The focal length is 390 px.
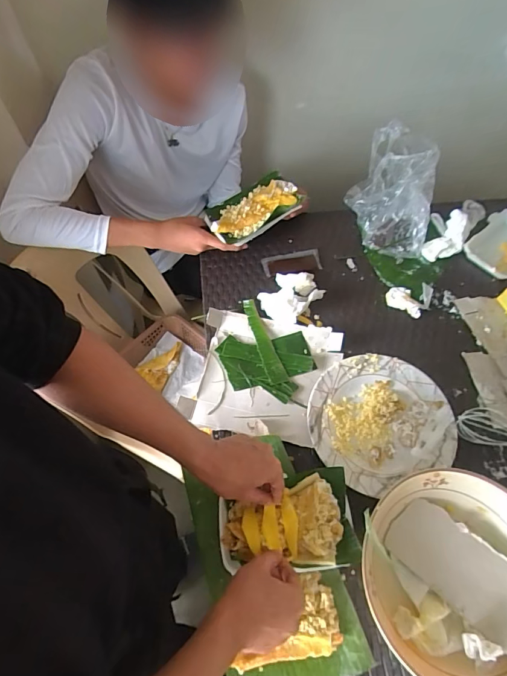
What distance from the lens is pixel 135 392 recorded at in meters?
0.403

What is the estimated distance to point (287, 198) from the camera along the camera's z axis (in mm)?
744

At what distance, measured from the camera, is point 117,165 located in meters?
0.788

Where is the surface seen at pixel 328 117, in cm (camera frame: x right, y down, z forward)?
(19.5, -57.3, 100.7)

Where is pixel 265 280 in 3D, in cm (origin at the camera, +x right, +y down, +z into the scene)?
(2.3, -11.1, 74.6)

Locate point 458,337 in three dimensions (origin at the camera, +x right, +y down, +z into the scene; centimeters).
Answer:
(35.7, -0.2, 67.6)

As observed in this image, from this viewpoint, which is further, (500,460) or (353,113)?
(353,113)

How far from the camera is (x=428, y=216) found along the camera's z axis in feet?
2.395

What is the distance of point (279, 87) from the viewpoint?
869 mm

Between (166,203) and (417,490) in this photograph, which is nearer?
(417,490)

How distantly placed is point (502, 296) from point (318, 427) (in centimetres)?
41.7

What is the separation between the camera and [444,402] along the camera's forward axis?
60.2 cm

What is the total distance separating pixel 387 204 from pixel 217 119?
15.36 inches

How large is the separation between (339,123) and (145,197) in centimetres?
55.9

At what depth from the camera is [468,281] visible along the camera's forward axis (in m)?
0.726

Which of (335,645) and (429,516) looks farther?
(429,516)

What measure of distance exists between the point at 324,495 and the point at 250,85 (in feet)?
2.772

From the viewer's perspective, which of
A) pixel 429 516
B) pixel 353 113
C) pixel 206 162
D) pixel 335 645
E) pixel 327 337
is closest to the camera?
pixel 335 645

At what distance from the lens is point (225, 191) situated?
38.99 inches

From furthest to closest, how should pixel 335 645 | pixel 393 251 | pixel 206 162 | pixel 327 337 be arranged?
pixel 206 162 > pixel 393 251 > pixel 327 337 > pixel 335 645

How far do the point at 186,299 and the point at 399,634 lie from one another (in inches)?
34.92

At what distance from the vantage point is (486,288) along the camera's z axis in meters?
0.717

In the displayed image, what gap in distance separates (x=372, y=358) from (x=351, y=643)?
38.6 cm
